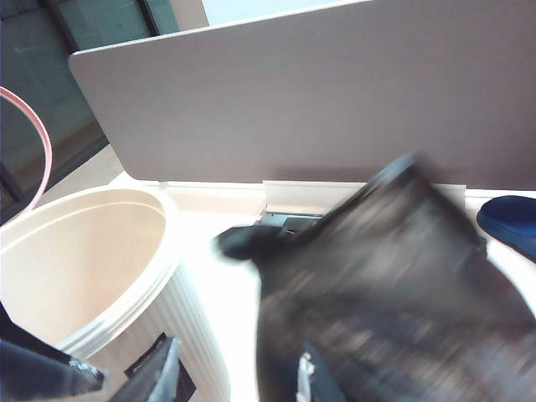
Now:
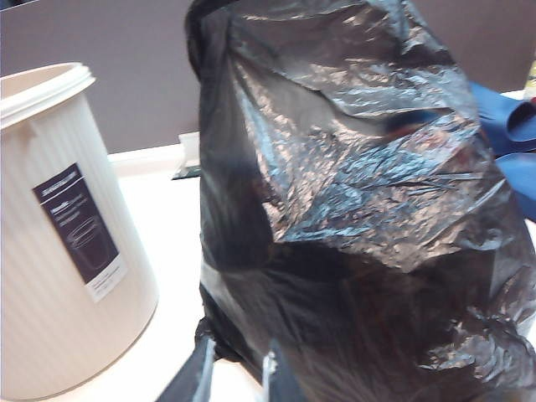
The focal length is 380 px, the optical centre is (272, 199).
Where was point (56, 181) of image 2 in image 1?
[145, 354]
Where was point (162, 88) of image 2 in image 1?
[252, 135]
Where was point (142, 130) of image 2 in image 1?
[229, 167]
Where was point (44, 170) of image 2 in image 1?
[135, 351]
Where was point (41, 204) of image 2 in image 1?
hidden
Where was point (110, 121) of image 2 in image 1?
[201, 156]
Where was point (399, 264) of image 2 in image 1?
out of view
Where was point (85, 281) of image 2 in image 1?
out of view
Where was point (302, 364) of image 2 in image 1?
out of view
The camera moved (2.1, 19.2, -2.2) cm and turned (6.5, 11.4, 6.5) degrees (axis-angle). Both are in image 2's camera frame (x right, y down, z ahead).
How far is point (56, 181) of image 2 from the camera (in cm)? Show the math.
In image 1: (145, 354)
Lens distortion: small
Corrected for the turn = (145, 354) rotated by (-6.5, -11.4, -6.5) degrees = (67, 445)
Shift in y = 445 - 181 = 264 px
Pixels from centre = 445 - 199 = 246 px
Depth = (focal length * move down - pixels from centre * move ahead) / shift = (380 * 19.2 - 246 * (-2.2)) / 264 = (7296 - (-541.2)) / 264 = 7837.2 / 264 = 29.7 cm
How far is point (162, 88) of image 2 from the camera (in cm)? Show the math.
In image 1: (252, 135)
Lens distortion: small
Corrected for the turn = (252, 135) rotated by (-6.5, -11.4, -6.5) degrees = (170, 184)
Shift in y = 184 - 88 = 96 px
Pixels from centre = 184 - 199 = -15 px
Depth = (focal length * move down - pixels from centre * move ahead) / shift = (380 * 19.2 - (-15) * (-2.2)) / 96 = (7296 - 33) / 96 = 7263 / 96 = 75.7 cm
